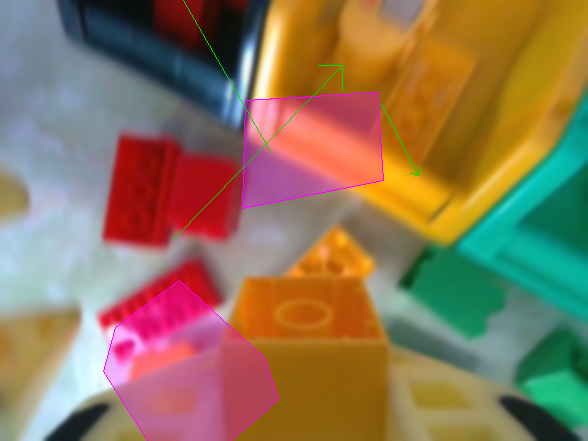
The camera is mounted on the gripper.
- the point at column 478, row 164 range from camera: 16.9 centimetres
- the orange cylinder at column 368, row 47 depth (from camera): 18.5 centimetres
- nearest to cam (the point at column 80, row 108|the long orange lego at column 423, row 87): The long orange lego at column 423, row 87
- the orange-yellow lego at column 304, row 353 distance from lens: 6.6 centimetres
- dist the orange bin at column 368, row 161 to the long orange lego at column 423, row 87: 5.9 centimetres
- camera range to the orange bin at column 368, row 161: 17.3 centimetres
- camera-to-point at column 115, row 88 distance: 23.1 centimetres
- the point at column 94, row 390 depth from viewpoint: 21.7 centimetres
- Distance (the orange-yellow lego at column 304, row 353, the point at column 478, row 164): 14.3 centimetres
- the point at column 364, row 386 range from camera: 6.7 centimetres
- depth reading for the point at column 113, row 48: 19.6 centimetres
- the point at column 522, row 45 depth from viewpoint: 20.8 centimetres
